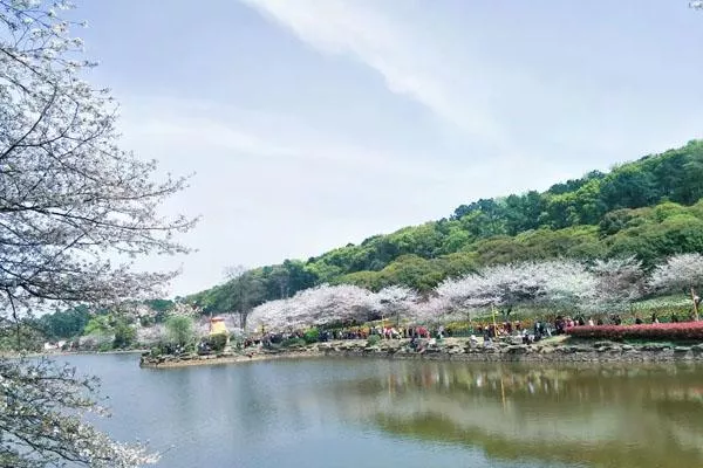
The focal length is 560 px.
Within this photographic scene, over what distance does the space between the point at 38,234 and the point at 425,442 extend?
33.8ft

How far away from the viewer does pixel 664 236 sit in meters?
30.4

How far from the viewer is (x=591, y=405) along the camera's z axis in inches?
582

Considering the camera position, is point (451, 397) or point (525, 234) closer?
point (451, 397)

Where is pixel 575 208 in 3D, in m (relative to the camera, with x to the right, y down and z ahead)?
(24.03, -2.70, 60.34)

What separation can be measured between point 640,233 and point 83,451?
114ft

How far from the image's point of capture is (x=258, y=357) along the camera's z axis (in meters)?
39.7

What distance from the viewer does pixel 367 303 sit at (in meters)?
44.5

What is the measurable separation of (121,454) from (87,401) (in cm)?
70

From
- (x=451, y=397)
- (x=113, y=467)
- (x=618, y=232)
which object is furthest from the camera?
(x=618, y=232)

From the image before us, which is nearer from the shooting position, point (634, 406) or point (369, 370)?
point (634, 406)

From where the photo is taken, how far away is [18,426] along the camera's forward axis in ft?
15.8

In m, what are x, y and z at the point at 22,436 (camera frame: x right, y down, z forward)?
(-2.84, 1.75, 4.86)

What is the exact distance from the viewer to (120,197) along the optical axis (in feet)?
18.4

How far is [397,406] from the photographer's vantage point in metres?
17.7

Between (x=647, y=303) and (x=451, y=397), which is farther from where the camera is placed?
(x=647, y=303)

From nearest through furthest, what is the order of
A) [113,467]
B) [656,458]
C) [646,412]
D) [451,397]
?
[113,467]
[656,458]
[646,412]
[451,397]

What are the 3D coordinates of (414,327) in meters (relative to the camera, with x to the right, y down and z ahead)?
(4.22, 6.27, 37.94)

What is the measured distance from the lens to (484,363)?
25297 millimetres

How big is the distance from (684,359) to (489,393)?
735 centimetres

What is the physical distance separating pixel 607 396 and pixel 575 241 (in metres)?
26.4

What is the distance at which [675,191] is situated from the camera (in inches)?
2176

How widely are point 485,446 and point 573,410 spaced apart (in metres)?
3.48
